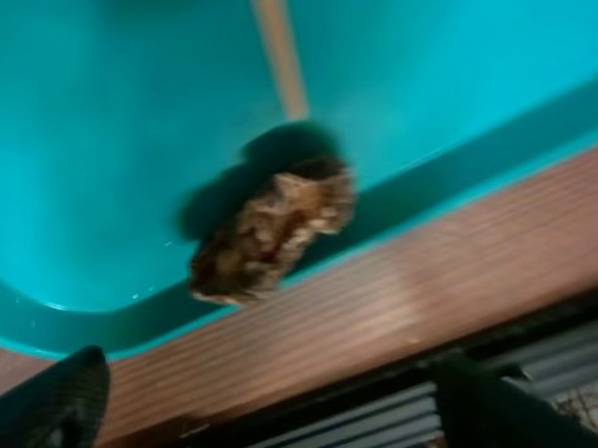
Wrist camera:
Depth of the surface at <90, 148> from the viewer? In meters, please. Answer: ~0.128 m
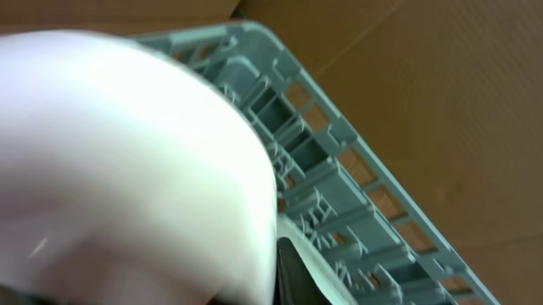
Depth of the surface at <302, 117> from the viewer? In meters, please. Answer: ~0.311 m
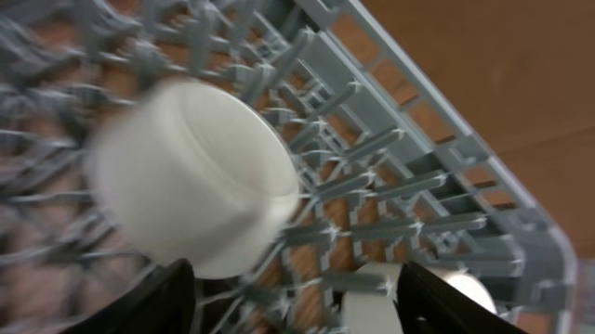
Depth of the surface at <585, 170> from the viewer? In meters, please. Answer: ~0.376 m
